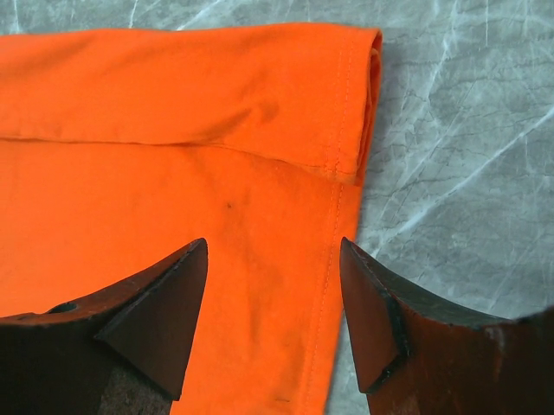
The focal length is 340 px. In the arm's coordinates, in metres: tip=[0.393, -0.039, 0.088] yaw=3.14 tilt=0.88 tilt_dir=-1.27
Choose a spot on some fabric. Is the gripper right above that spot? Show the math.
Fabric: pixel (149, 142)
Where the gripper would land: (316, 228)
Gap right in the picture ≈ -0.126 m
Gap up in the picture ≈ 0.061 m
Picture right, in the arm's axes = (cos(yaw), sin(yaw)) = (cos(3.14), sin(3.14)) = (-1.000, 0.002)
Picture up, in the arm's axes = (-sin(yaw), cos(yaw)) = (-0.002, -1.000)
Move = gap right × picture right + gap up × picture up = -0.126 × (-1.000, 0.002) + 0.061 × (-0.002, -1.000) = (0.126, -0.061) m
New position = tip + move = (0.393, -0.039) + (0.126, -0.061) = (0.519, -0.100) m
Length of the move = √(0.126² + (-0.061)²) = 0.140 m
Lined up (within 0.02 m)? 0.140 ≥ 0.02, so no
